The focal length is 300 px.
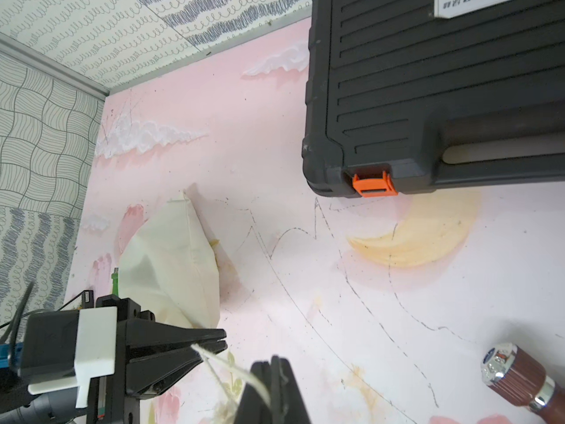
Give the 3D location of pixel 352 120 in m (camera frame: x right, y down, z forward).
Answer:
(0.069, -0.085, 0.297)

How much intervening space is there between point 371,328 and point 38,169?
828 millimetres

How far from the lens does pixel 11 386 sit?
0.674 feet

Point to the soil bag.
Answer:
(168, 265)

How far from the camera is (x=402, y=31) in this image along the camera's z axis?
0.288 m

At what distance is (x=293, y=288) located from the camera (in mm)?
388

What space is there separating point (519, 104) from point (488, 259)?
0.131 metres

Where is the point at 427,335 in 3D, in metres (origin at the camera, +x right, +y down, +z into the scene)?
(0.142, 0.114, 0.303)

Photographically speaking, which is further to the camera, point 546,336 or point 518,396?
point 546,336

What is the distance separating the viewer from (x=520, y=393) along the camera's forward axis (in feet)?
0.770

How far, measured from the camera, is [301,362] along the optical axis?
0.365m

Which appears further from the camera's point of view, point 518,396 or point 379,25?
point 379,25

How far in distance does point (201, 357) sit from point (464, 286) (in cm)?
25.2

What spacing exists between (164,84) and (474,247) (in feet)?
2.081

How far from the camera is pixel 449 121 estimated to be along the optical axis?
0.259 metres

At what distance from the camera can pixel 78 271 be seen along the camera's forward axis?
0.695 m

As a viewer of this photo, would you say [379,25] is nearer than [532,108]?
No

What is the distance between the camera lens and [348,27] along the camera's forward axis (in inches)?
12.52
